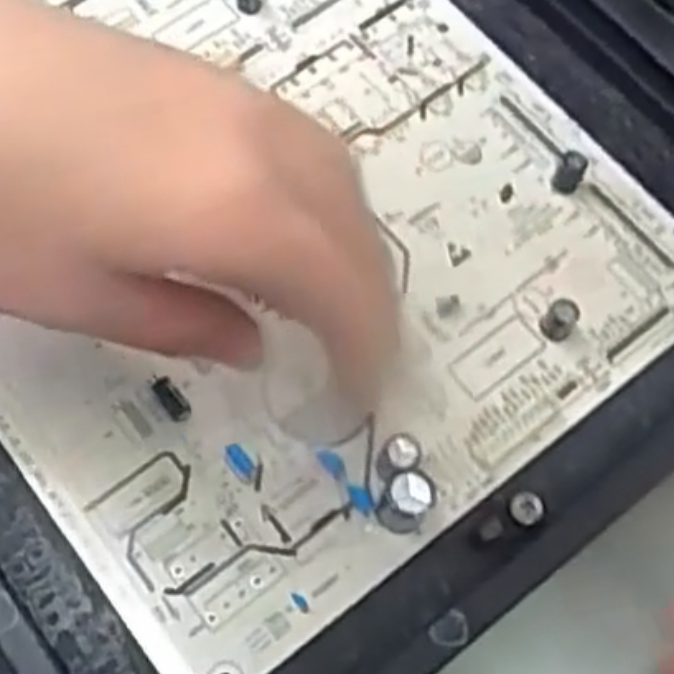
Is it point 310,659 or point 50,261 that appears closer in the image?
point 50,261

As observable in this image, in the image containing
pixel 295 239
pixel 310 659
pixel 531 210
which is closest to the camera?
pixel 295 239

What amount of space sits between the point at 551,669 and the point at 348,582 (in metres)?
0.13

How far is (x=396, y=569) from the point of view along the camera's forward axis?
11.01 inches

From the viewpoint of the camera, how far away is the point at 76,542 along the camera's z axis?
273 millimetres

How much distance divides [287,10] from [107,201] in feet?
0.60

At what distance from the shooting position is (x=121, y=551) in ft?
0.90

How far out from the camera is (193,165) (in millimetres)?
177

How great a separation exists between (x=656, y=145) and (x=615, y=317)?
0.206 feet

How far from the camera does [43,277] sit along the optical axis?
0.617 feet

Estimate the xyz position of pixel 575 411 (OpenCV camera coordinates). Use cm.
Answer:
(6.6, 2.0, 30.0)

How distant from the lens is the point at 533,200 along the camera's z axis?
1.065 feet

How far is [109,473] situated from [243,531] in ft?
0.13

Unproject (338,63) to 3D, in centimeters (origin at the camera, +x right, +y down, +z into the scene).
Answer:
(0.0, -8.9, 33.5)

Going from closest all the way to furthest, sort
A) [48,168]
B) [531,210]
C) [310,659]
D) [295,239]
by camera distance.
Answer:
[48,168]
[295,239]
[310,659]
[531,210]

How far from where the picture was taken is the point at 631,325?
1.027ft

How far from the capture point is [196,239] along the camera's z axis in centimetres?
18.6

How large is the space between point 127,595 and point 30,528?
32 millimetres

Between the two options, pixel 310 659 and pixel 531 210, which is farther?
pixel 531 210

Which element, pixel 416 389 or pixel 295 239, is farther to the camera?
pixel 416 389

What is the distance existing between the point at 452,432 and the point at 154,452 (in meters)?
0.08

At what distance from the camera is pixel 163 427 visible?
0.29m

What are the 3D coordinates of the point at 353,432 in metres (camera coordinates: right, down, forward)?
(0.004, 0.026, 0.288)
